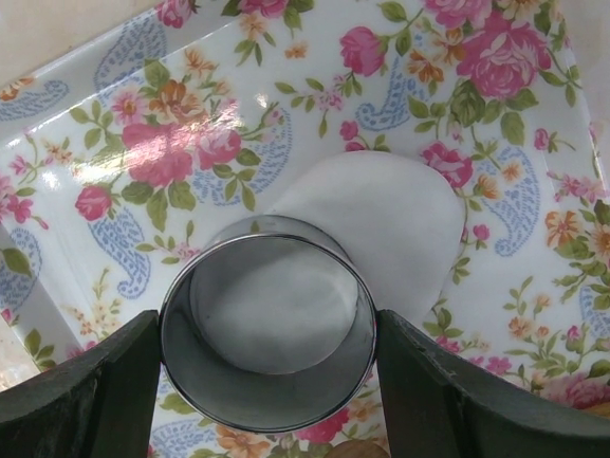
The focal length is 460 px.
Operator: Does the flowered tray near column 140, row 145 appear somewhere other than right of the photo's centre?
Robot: Yes.
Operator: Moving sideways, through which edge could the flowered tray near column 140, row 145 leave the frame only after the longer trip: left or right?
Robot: Right.
